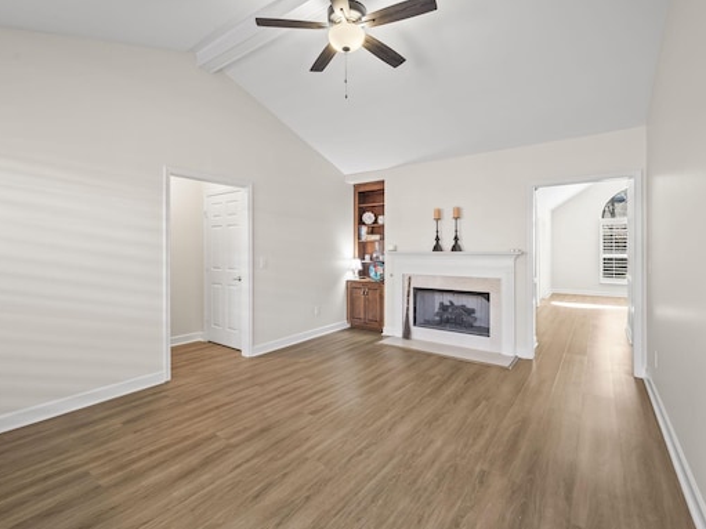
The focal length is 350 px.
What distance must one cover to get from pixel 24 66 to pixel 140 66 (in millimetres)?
880

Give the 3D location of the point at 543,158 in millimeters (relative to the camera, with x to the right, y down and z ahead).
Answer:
(2208, -1241, 4100)

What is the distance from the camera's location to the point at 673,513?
179 cm

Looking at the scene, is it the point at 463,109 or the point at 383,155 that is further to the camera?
the point at 383,155

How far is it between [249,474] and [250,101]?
3877 mm

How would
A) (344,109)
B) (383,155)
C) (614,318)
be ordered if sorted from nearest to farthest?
1. (344,109)
2. (383,155)
3. (614,318)

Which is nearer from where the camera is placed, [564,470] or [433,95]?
[564,470]

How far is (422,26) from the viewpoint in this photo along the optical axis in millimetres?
2801

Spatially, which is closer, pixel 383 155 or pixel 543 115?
pixel 543 115

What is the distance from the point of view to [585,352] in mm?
4472

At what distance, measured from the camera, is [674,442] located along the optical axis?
2265 millimetres

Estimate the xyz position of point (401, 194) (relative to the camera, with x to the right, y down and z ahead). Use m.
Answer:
(0.71, -1.06, 5.23)

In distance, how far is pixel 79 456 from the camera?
2222mm

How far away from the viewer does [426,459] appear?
87.9 inches

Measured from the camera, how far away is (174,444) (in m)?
2.37

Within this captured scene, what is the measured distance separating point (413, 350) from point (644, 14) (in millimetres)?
3778

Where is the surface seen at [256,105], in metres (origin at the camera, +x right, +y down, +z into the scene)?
(-1.19, -1.95, 4.22)

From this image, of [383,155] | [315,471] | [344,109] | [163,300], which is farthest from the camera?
[383,155]

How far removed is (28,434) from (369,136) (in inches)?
172

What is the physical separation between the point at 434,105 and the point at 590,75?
1378 mm

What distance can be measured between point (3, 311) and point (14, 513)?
1.44 metres

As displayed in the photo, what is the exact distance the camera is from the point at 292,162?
15.5 ft

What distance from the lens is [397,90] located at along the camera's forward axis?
3.61 metres
